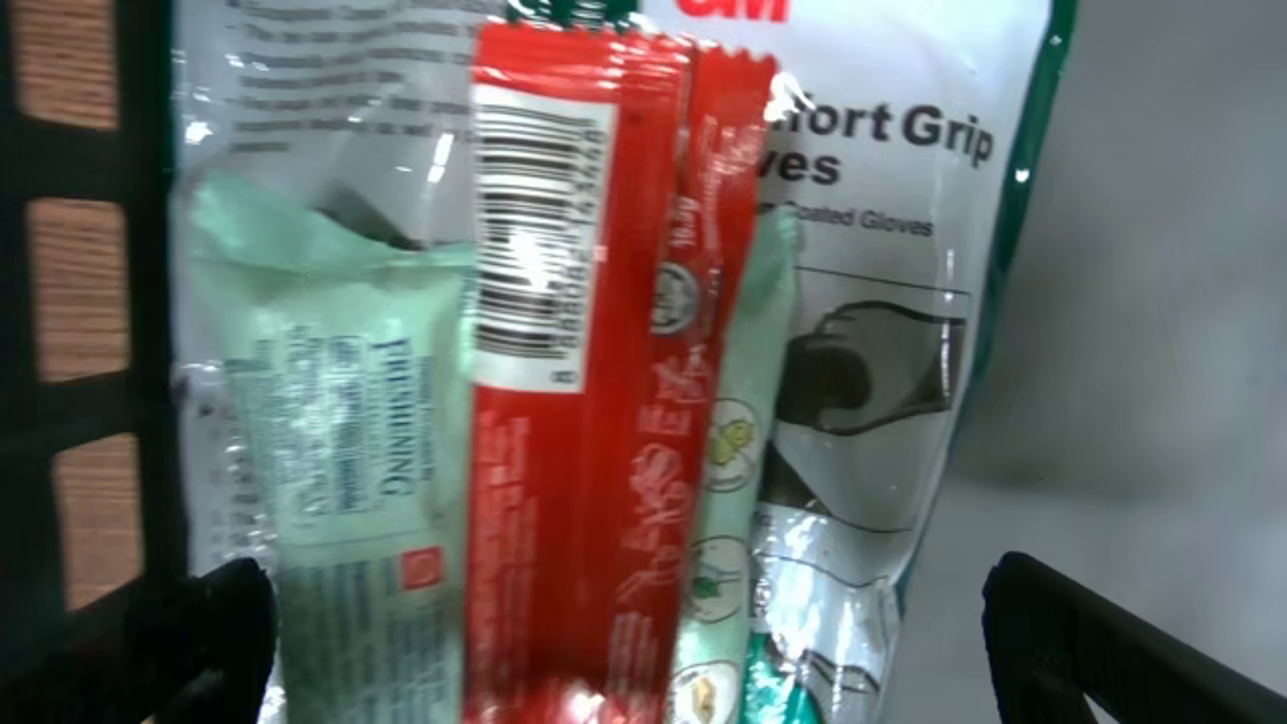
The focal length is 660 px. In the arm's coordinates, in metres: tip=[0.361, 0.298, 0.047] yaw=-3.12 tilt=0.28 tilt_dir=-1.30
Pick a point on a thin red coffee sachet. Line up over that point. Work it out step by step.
Thin red coffee sachet: at (614, 194)
Where the gripper would land: (637, 594)
Error right in the picture ~ -0.001 m
Error up in the picture ~ 0.056 m
Picture right, in the arm's axes = (cos(yaw), sin(yaw)) = (cos(-3.12), sin(-3.12)) = (-1.000, -0.022)
Picture up, in the arm's axes = (-sin(yaw), cos(yaw)) = (0.022, -1.000)
Move = error right * picture right + error up * picture up = -0.001 * (-1.000, -0.022) + 0.056 * (0.022, -1.000) = (0.002, -0.056) m
New position = tip + move = (0.361, 0.298) + (0.002, -0.056) = (0.363, 0.242) m
Length of the move = sqrt(0.002**2 + (-0.056)**2) = 0.056 m
Already lined up (within 0.02 m)? 0.056 >= 0.02, so no
